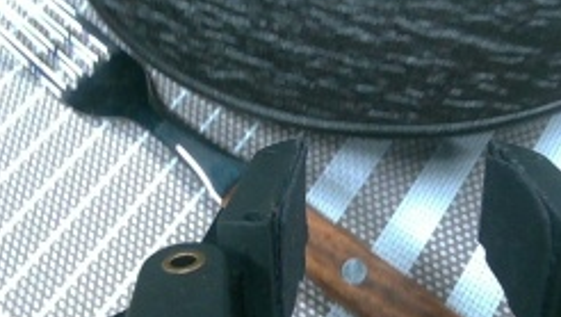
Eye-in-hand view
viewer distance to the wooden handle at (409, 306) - 116 millimeters.
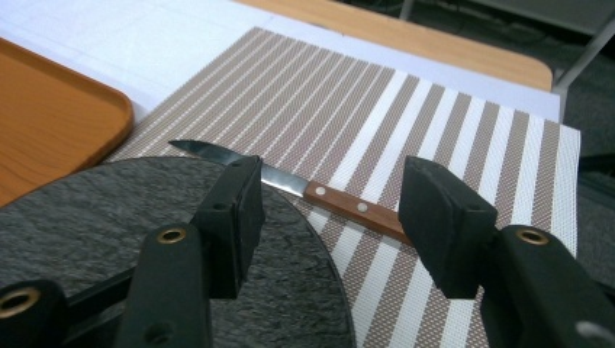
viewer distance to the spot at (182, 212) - 178 millimeters.
